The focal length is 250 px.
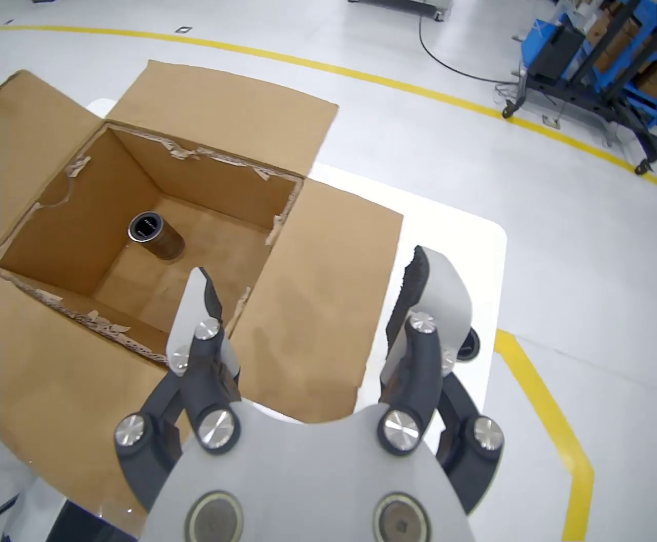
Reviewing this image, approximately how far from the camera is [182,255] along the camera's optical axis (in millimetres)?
408

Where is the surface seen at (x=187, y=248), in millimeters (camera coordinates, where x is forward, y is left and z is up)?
(413, 224, 23)

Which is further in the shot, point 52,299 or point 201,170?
point 201,170

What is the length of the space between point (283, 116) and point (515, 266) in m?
1.233

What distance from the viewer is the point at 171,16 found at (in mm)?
2088

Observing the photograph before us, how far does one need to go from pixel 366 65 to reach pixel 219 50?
1.157 meters

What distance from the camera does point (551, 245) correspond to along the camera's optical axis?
110.7 cm

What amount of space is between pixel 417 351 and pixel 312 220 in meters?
0.203

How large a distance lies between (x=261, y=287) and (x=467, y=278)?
0.352m

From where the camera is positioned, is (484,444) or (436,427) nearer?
(484,444)

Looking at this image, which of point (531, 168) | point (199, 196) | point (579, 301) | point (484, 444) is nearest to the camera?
point (484, 444)

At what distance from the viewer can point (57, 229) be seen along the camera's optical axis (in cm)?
30.2

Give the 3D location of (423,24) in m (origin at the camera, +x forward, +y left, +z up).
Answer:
(1.961, -0.920, 2.077)

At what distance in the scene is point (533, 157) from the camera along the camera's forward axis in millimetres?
1338

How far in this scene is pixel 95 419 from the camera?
7.42 inches

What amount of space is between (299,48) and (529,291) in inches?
88.05

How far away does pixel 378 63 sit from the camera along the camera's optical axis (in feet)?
5.605

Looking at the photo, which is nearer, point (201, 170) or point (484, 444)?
point (484, 444)

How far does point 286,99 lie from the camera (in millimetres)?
310

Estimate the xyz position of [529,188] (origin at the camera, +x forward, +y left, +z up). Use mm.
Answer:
(1247, -1152, 400)

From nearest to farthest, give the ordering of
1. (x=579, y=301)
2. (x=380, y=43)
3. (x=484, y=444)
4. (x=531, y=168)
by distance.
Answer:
1. (x=484, y=444)
2. (x=579, y=301)
3. (x=531, y=168)
4. (x=380, y=43)

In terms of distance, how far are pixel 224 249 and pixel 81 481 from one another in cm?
31.4

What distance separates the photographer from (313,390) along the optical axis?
0.664 ft
